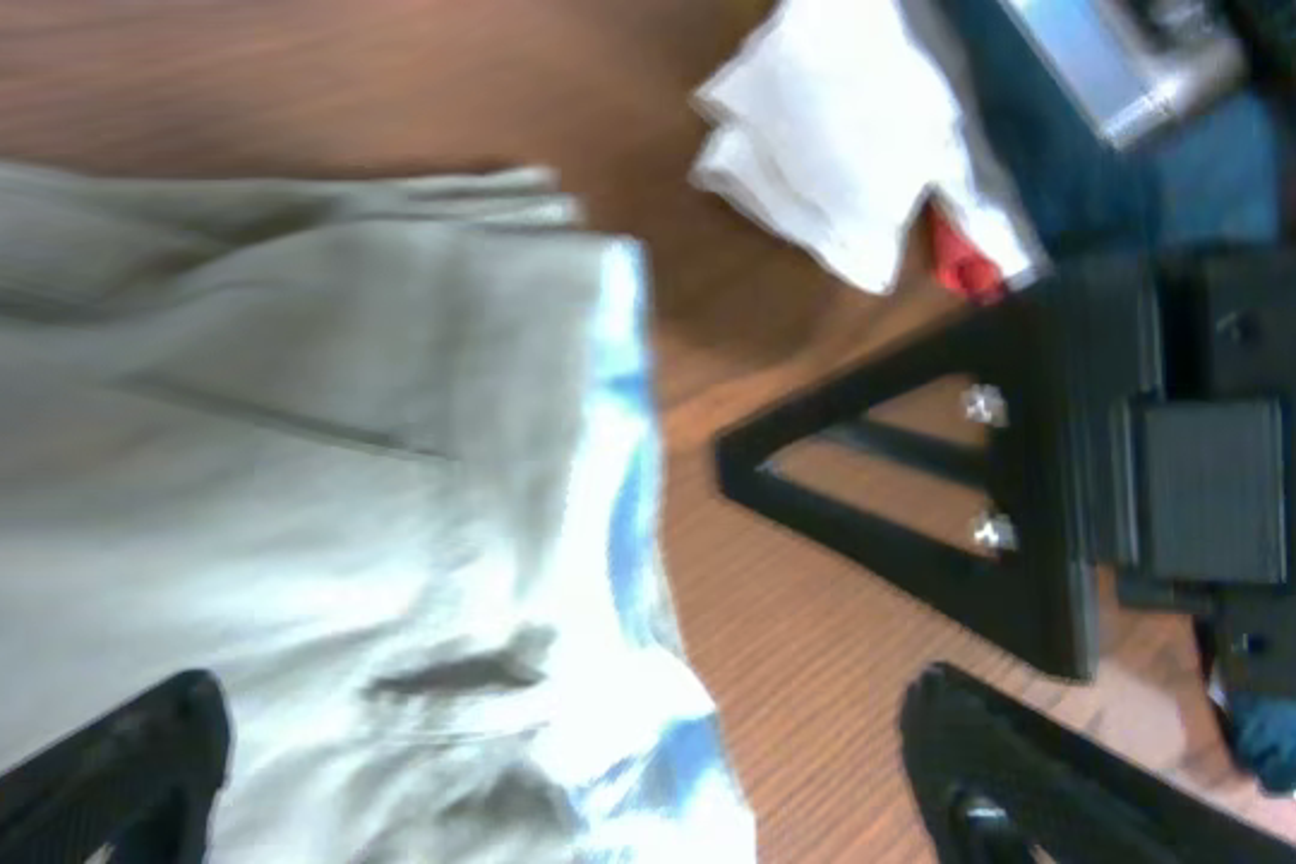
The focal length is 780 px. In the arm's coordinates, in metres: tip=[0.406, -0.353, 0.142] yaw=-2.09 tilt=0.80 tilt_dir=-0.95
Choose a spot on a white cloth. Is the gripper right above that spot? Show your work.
White cloth: pixel (848, 133)
Spot straight below the gripper: (364, 664)
Offset right in the image ≈ 0.183 m
Offset up in the image ≈ 0.216 m
Image right, in the arm's axes = (cos(yaw), sin(yaw)) = (cos(-2.09), sin(-2.09)) = (-0.496, -0.868)
Image up, in the arm's axes = (-sin(yaw), cos(yaw)) = (0.868, -0.496)
Move = offset right × image right + offset up × image up = 0.183 × (-0.496, -0.868) + 0.216 × (0.868, -0.496) = (0.097, -0.266) m
Target = tip + move = (0.406, -0.353) + (0.097, -0.266) = (0.503, -0.619) m
Length of the move = √(0.097² + (-0.266)²) = 0.283 m
Lined up (within 0.02 m)? 0.283 ≥ 0.02, so no
